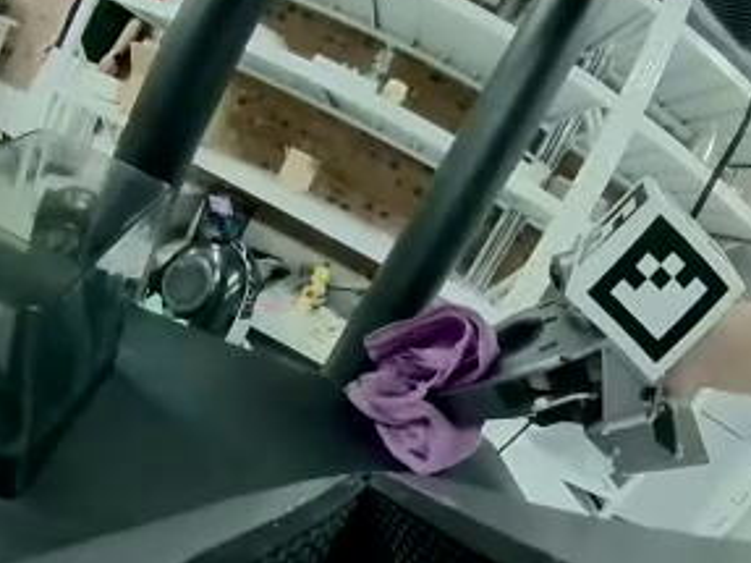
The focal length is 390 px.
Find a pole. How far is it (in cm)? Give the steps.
Position in the image: (477, 153)
Edges: (459, 137), (514, 168)
Apparent size = sqrt((514 - 459)^2 + (168 - 137)^2) = 63 px
True size ≈ 4.5 cm
Depth = focal length * true size / apparent size = 390 * 4.5 / 63 = 27.9 cm
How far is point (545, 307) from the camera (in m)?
0.255
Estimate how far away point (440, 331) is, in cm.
25.3
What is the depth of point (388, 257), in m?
0.300
